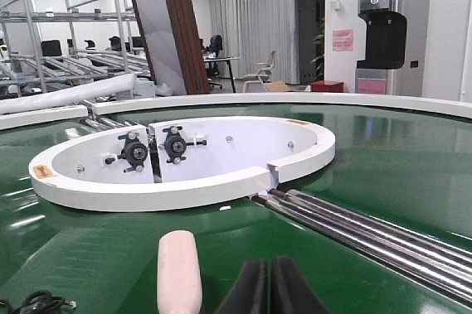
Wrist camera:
### To get my fingers lined up with the broom at 178,282, which way and how far do I move sideways?
Left: 7.3 centimeters.

### The broom at 178,282: how far in front of the fingers, along the direction the hand points?
20.1 centimeters.

